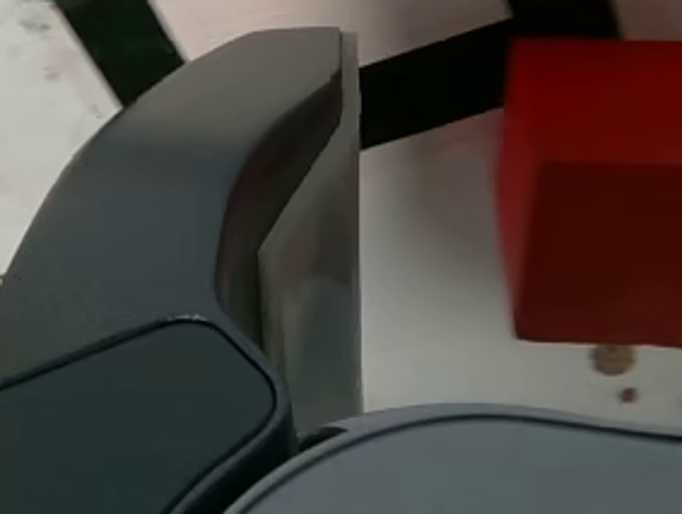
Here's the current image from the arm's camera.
> what is distance of the spot at pixel <594, 59> to the camera
A) 165 mm
B) 331 mm
C) 82 mm
D) 41 mm
A
> Can you tell how far the spot at pixel <107, 80> is from the camera?
A) 129 mm
B) 186 mm
C) 268 mm
B
> Is the distance from the camera to the spot at pixel <198, 39> greater than the distance to the spot at pixel <104, 503>?
A) No
B) Yes
B
> Tell me the distance from the viewpoint to the spot at pixel <606, 394>.
A) 510 mm
B) 1093 mm
C) 238 mm
D) 111 mm
C
> Tell me if the spot at pixel <500, 273> is beyond 300 mm from the camera.
A) Yes
B) No
B
> From where this photo was taken, how far away is the spot at pixel <63, 252>?
A) 85 mm
B) 44 mm
A
> Any idea how far the spot at pixel <606, 394> is from the spot at pixel <594, 59>?
A) 50 mm
B) 423 mm
C) 102 mm
D) 208 mm
C
> The spot at pixel <63, 252> and the spot at pixel <198, 39>: distance?
A) 48 mm
B) 22 mm
C) 102 mm
D) 10 mm
C
